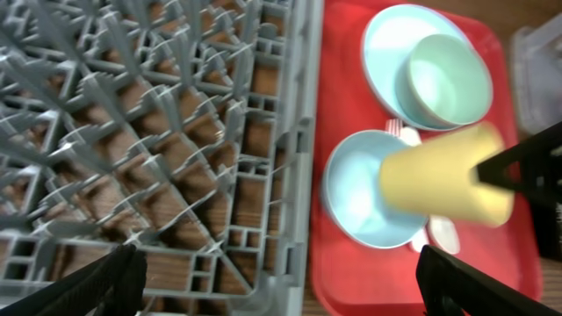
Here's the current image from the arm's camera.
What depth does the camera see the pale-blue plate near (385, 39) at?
0.389 m

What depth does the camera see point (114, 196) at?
0.265 m

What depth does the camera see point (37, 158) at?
0.236 m

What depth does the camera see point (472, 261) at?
0.346 m

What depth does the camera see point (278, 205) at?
0.296 m

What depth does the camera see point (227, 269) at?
0.272 m

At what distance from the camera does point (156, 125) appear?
0.292 m

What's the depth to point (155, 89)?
0.270 m

